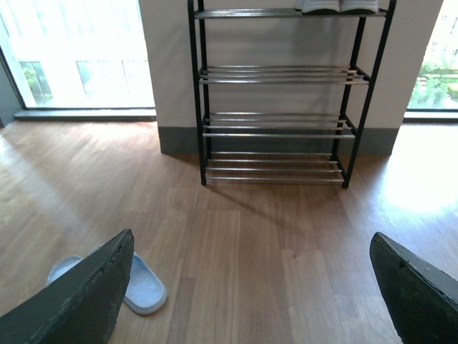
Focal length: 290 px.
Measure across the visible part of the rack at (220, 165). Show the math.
True span ≈ 51.9 cm
Edge pixels: (194, 94), (372, 94)
Span in pixels = 372 - 194 = 178 px
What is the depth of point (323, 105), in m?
1.06
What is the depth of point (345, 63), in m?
0.94
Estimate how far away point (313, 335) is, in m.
0.57
